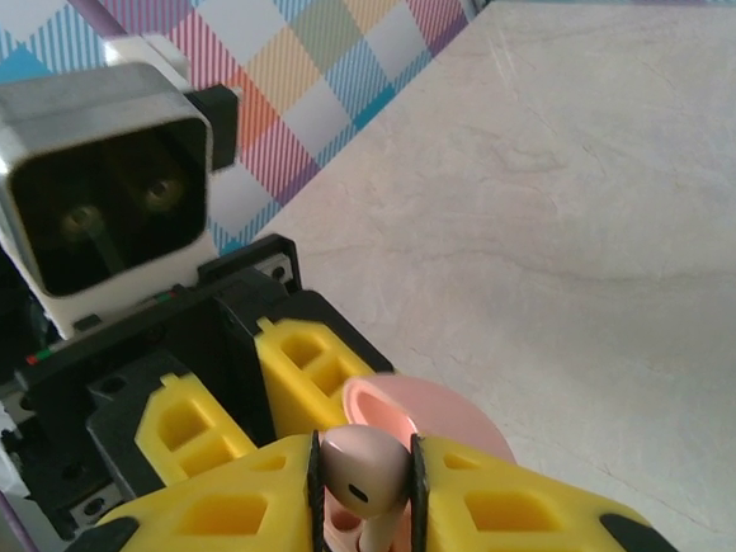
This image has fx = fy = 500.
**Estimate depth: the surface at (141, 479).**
10.5 centimetres

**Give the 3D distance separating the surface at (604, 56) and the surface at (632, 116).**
11.4 centimetres

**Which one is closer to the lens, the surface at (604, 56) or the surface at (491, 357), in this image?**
the surface at (491, 357)

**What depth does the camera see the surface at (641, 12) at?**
57.4 centimetres

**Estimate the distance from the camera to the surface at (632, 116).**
49.2 centimetres

